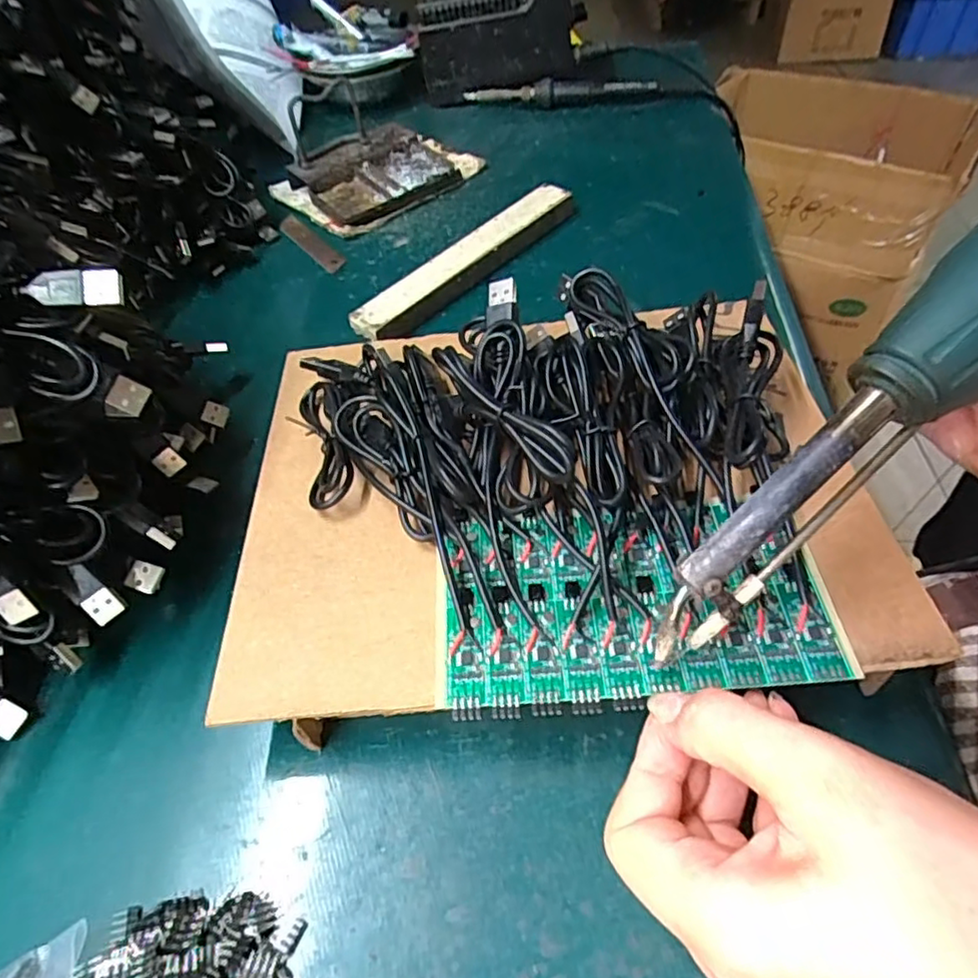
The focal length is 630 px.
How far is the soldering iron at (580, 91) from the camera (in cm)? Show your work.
Edge pixels: (463, 93), (671, 93)
Actual span across the view: about 19.8 cm
Apparent span = 671 - 463 = 208 px
Distance from the camera = focal length * actual span / apparent span = 630 * 19.8 / 208 = 60.0 cm
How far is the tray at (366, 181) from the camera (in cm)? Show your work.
Edge pixels: (272, 193), (484, 162)
Actual span across the view: about 18.0 cm
Apparent span = sqrt((484 - 272)^2 + (193 - 162)^2) = 214 px
Distance from the camera = focal length * actual span / apparent span = 630 * 18.0 / 214 = 53.0 cm
